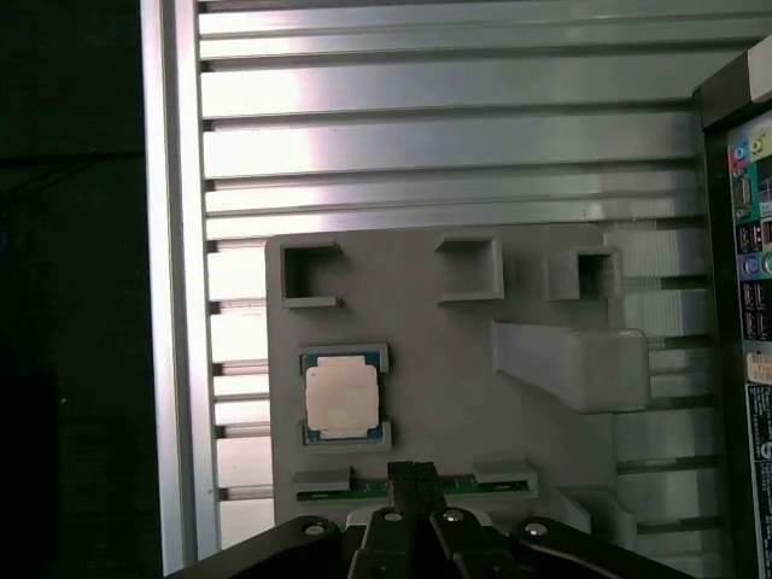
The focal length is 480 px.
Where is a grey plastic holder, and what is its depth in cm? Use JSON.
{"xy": [594, 368], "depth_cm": 16.5}
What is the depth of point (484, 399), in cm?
30.4
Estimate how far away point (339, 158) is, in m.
0.313
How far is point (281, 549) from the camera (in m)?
0.097
